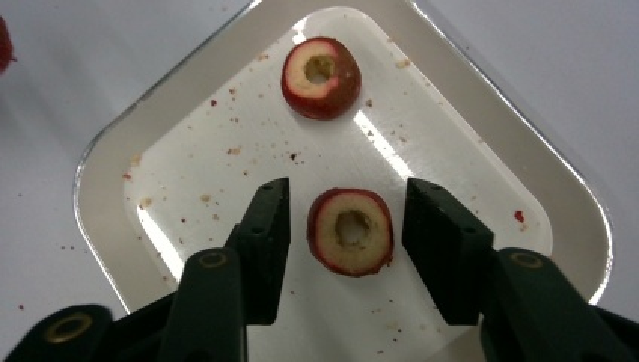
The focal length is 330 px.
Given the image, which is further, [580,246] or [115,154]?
[115,154]

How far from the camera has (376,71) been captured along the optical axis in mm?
129

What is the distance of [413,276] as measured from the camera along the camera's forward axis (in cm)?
11.9

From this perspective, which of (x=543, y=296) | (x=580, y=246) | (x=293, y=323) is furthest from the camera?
(x=293, y=323)

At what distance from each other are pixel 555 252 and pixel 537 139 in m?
0.040

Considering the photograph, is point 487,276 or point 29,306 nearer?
point 487,276

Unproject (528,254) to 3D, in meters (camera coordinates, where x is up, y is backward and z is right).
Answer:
(-0.015, -0.066, 0.043)

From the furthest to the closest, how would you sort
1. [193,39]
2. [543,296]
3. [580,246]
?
[193,39] → [580,246] → [543,296]

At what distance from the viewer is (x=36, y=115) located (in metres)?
0.160

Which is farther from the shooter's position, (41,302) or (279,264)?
(41,302)

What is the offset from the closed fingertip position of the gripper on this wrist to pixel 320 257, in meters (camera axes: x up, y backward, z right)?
(-0.018, 0.006, -0.008)

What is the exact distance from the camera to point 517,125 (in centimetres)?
10.4

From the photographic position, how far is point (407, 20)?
118 millimetres

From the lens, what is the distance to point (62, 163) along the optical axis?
0.506 ft

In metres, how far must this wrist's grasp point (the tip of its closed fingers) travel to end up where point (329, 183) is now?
0.017

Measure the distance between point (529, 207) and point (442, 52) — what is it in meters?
0.062

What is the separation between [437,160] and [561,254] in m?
0.051

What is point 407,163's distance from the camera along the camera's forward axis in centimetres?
12.3

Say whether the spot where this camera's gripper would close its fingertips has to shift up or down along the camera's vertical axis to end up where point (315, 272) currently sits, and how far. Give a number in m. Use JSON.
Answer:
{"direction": "down", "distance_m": 0.029}

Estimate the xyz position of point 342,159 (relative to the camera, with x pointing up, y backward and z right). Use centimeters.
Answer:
(0.8, -12.8, 0.9)

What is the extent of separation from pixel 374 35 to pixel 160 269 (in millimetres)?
131

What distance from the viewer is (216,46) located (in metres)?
0.128

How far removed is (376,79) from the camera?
0.423ft

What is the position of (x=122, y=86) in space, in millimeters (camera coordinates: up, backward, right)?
(44, -153, -92)

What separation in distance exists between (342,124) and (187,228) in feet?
0.253

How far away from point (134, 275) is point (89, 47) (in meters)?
0.113

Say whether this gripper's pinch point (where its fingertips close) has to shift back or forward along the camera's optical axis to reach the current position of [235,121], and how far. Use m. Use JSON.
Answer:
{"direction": "forward", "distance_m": 0.025}
